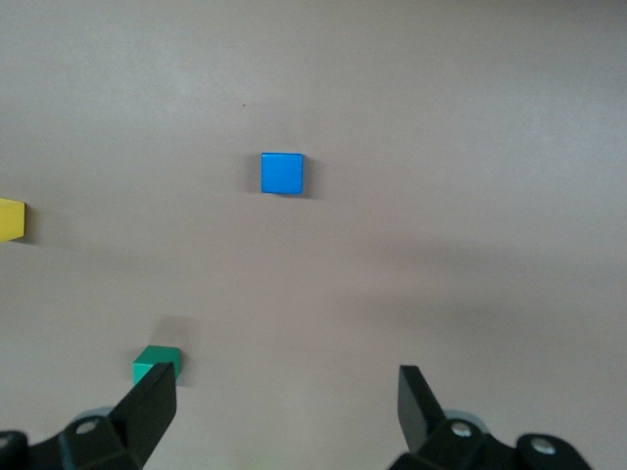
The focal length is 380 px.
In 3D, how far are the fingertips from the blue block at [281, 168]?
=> 333 mm
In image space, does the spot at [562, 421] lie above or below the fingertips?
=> below
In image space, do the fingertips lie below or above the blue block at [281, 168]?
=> below
